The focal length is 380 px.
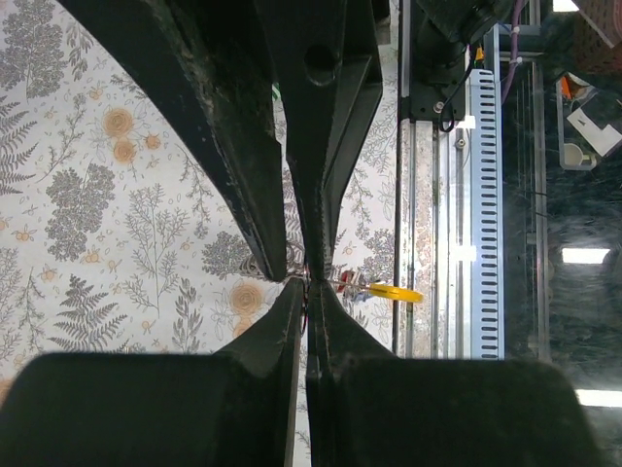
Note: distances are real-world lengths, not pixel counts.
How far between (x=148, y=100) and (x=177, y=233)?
0.185 metres

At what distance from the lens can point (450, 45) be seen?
44.6cm

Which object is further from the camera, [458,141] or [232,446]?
[458,141]

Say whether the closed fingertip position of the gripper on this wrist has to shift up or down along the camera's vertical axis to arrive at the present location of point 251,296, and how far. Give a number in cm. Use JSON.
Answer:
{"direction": "down", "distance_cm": 5.2}

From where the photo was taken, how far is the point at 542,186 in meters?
0.478

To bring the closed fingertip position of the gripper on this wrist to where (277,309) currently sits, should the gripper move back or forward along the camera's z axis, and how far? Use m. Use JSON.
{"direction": "back", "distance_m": 0.044}

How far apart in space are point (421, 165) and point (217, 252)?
28.1 centimetres

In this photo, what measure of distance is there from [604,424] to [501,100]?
416 mm

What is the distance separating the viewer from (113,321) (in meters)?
0.464

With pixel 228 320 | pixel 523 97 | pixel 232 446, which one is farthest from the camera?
pixel 523 97

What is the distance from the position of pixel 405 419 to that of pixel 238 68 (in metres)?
0.101

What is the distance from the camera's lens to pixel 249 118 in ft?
0.370

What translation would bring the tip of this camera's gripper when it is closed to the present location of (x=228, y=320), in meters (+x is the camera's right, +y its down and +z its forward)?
(-0.099, 0.082, 0.313)

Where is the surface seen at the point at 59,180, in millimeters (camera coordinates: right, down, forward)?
(-330, -76, 487)

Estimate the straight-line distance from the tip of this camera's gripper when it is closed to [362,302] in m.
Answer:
0.324

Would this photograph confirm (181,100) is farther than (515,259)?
No

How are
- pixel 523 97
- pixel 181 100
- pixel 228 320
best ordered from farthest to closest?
pixel 523 97, pixel 228 320, pixel 181 100

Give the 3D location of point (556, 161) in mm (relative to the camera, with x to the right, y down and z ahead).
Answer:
(313, -98, 481)

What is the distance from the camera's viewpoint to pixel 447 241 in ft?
1.546

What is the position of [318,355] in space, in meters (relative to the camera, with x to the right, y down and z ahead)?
(0.001, 0.024, 0.077)

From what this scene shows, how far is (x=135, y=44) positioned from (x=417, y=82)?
467 mm

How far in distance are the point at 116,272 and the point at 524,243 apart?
0.513 m

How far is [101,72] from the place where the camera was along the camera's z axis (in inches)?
19.88

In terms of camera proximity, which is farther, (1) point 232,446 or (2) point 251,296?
(2) point 251,296

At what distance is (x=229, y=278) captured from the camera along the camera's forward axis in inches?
18.44

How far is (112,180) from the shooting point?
1.594 ft

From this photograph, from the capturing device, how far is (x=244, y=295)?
1.528ft
